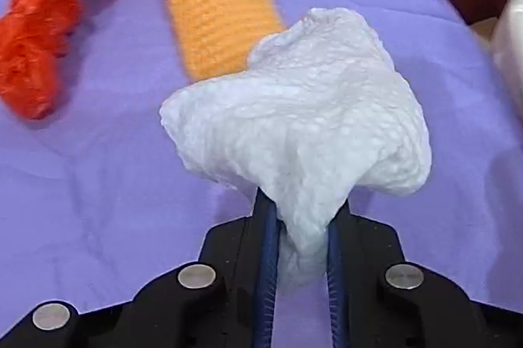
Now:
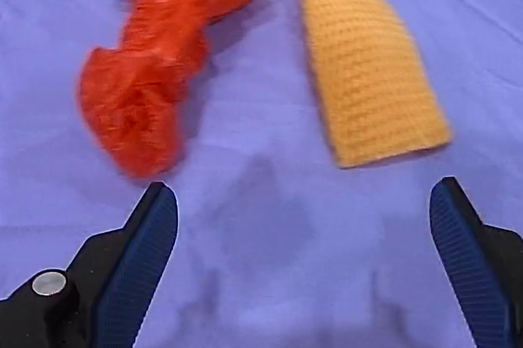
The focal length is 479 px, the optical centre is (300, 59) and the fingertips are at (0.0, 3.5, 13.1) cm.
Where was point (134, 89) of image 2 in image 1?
[16, 43]
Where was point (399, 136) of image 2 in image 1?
[246, 57]
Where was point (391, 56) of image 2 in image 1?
out of view
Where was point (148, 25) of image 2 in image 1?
out of view
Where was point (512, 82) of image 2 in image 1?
[371, 5]
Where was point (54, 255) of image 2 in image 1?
out of view
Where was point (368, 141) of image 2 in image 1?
[217, 65]
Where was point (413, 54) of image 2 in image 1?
out of view
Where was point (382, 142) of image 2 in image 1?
[230, 64]
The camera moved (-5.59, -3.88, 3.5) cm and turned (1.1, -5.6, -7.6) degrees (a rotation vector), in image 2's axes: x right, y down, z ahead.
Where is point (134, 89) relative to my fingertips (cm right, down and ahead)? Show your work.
Match in image 1: (16, 43)
Lens distortion: too large to triangulate
Estimated depth ~ 21.7 cm
Right of the camera ~ -7.9 cm
Down from the camera ~ 1.4 cm
From the fingertips = (right, down, depth) - fingertips = (-7.9, 1.4, 21.7) - (0.0, 3.5, 13.1) = (-7.9, -2.1, 8.6) cm
Is that point where the fingertips would close? no
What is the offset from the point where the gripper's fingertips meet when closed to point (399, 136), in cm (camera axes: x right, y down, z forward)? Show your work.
Match in image 1: (246, 57)
Lens distortion: small
With the camera's turn undone = (246, 57) rotated by (-1.1, 5.6, 7.6) degrees = (293, 62)
Disparity in x = 293 - 399 = -106 px
Pixels from centre = 293 - 300 = -7 px
Depth = (focal length * move right - pixels from centre * move ahead) / disparity = (479 * (-5.59) - (-7) * 3.5) / (-106) = (-2677.61 - (-24.5)) / (-106) = -2653.11 / (-106) = 25.0 cm
Right of the camera = (x - centre x) * depth / focal length = (399 - 300) * 25.0 / 479 = 5.2 cm
Down from the camera = (y - centre y) * depth / focal length = (136 - 59) * 25.0 / 479 = 4.0 cm
From the fingertips = (right, down, depth) - fingertips = (5.2, 4.0, 25.0) - (0.0, 3.5, 13.1) = (5.2, 0.5, 11.9) cm
Is that point where the fingertips would close? no
